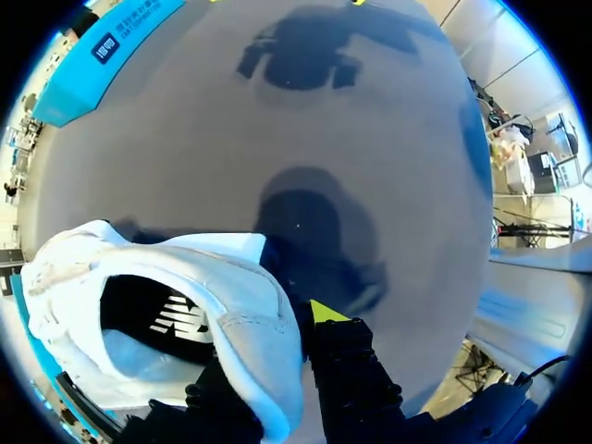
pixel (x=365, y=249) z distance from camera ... 15.5 cm
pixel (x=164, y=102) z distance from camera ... 15.6 cm
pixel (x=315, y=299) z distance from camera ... 15.4 cm
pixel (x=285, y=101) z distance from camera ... 15.7 cm
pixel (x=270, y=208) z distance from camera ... 15.5 cm
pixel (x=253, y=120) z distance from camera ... 15.6 cm
